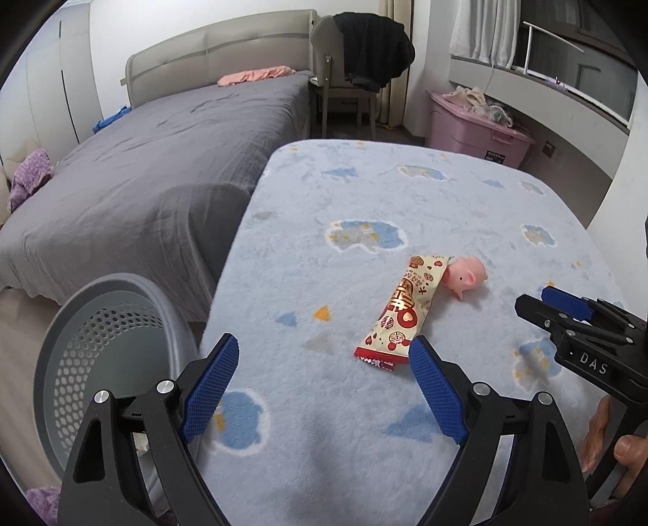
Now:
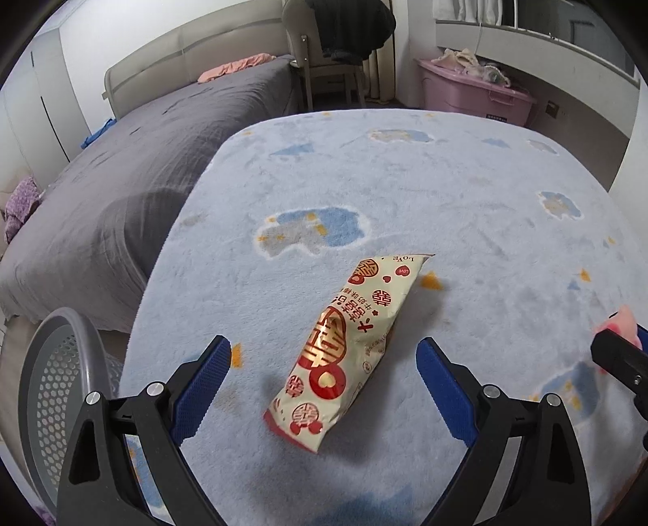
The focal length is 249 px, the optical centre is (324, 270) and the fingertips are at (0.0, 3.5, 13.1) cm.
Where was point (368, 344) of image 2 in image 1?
[422, 302]
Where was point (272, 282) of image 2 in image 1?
[346, 267]
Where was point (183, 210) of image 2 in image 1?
[250, 205]
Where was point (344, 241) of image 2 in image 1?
[391, 246]
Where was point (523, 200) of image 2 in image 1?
[509, 230]
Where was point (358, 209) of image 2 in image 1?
[397, 225]
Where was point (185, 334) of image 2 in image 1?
[277, 298]
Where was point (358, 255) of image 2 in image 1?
[401, 255]
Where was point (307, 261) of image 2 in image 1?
[368, 255]
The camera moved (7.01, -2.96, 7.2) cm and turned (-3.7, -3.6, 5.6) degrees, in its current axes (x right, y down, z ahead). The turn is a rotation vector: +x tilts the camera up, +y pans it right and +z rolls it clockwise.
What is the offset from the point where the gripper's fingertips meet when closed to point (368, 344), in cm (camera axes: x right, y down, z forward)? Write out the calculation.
In image 1: (422, 302)
Lens distortion: too large to triangulate
Estimated depth ≈ 10.7 cm
Right of the camera ≈ 2.0 cm
Down from the camera ≈ 3.3 cm
Offset = (right, down, depth) − fingertips = (2.0, 3.3, 10.7) − (0.0, 3.5, 13.1) = (2.0, -0.2, -2.4) cm
Would closing now pinch that exact spot? yes
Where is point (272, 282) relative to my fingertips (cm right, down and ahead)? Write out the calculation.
In image 1: (346, 267)
Lens distortion: small
With the camera's turn undone = (346, 267) rotated by (3.7, 3.6, -5.6) degrees = (361, 248)
Parallax in x = 361 − 272 = 89 px
Pixels from centre = 361 − 324 = 37 px
Depth = (focal length × move right − pixels from centre × move ahead) ÷ parallax = (249 × 7.01 − 37 × 7.2) ÷ 89 = (1745.49 − 266.4) ÷ 89 = 1479.09 ÷ 89 = 16.6 cm
Right of the camera = (x − centre x) × depth ÷ focal length = (272 − 324) × 16.6 ÷ 249 = -3.5 cm
Down from the camera = (y − centre y) × depth ÷ focal length = (282 − 270) × 16.6 ÷ 249 = 0.8 cm
Offset = (right, down, depth) − fingertips = (-3.5, 0.8, 16.6) − (0.0, 3.5, 13.1) = (-3.5, -2.7, 3.5) cm
Would closing now pinch that exact spot? no
